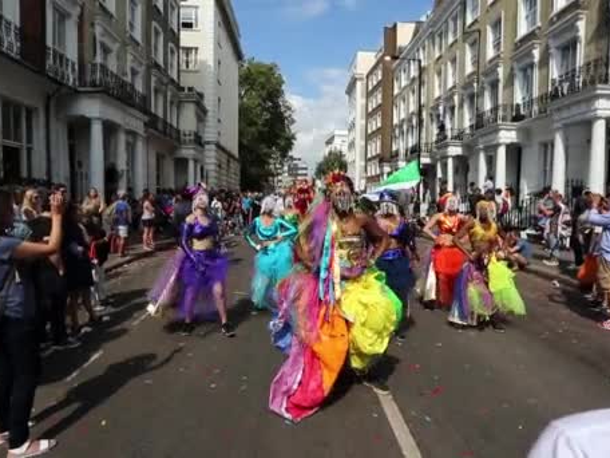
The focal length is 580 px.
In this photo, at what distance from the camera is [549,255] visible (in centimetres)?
1500

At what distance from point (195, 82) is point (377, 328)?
42.8 metres

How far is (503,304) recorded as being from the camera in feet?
25.3

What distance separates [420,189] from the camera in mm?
40444

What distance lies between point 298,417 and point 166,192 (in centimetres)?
2461

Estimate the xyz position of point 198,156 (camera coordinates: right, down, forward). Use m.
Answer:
(-7.55, -5.17, 41.15)

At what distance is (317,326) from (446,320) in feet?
13.0

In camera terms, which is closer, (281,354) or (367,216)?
(367,216)

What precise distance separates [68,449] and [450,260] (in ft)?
18.8

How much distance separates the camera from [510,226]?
1898cm

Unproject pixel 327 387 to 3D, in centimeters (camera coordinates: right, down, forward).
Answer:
(17, 125, 459)

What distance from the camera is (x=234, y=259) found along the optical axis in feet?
52.3

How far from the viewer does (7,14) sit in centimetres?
1609

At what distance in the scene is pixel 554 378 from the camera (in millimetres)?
5617

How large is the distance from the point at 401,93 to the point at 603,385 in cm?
4843

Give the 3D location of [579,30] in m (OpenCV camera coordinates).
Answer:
(9.47, -6.84, 20.04)

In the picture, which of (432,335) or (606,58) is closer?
(432,335)

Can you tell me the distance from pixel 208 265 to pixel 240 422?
3.19 m

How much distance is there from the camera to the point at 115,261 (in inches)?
551

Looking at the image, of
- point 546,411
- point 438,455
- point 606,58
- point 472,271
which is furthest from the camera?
point 606,58

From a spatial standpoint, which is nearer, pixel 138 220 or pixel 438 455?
pixel 438 455

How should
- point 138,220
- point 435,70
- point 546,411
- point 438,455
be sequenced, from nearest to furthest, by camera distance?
point 438,455, point 546,411, point 138,220, point 435,70

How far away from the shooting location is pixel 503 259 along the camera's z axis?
881cm
